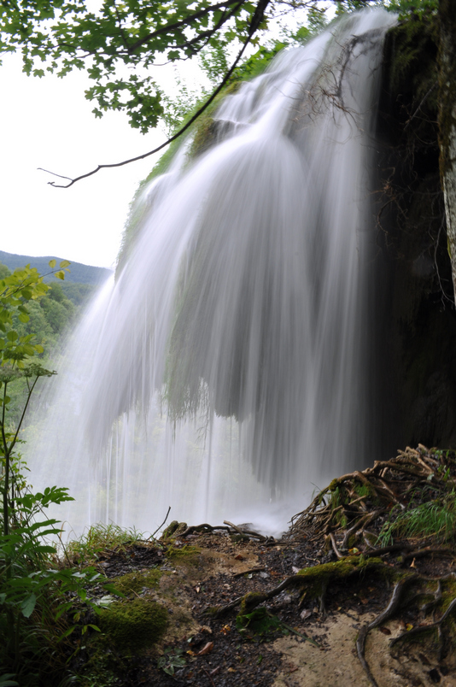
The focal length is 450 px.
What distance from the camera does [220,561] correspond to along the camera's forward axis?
9.90 feet

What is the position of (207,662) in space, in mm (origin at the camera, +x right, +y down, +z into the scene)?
(-95, 1454, 2057)

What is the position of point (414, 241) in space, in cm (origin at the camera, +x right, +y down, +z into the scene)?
(237, -129, 572)

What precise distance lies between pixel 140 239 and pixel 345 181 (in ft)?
10.7

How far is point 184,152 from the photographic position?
859 cm

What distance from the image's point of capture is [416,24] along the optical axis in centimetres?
553

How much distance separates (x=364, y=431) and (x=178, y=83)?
12.7 m

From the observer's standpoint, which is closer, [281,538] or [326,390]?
[281,538]

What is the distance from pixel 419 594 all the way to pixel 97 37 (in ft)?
14.4

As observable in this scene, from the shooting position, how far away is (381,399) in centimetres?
598

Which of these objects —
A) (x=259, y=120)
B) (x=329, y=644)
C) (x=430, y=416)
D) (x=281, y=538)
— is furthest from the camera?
(x=259, y=120)

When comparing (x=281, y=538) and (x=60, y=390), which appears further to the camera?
(x=60, y=390)

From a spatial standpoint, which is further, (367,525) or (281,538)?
(281,538)

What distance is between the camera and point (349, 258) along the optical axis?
605 cm

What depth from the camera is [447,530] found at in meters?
2.61

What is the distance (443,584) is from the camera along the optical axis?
225 cm

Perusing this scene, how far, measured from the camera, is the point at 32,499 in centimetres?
188

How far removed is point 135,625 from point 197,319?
4057mm

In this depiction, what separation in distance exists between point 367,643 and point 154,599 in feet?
3.54

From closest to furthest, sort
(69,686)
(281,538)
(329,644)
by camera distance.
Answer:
(69,686)
(329,644)
(281,538)

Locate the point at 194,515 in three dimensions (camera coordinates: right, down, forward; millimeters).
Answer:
(-411, 2097, 5496)

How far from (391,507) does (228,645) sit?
1.56m

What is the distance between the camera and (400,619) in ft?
7.16
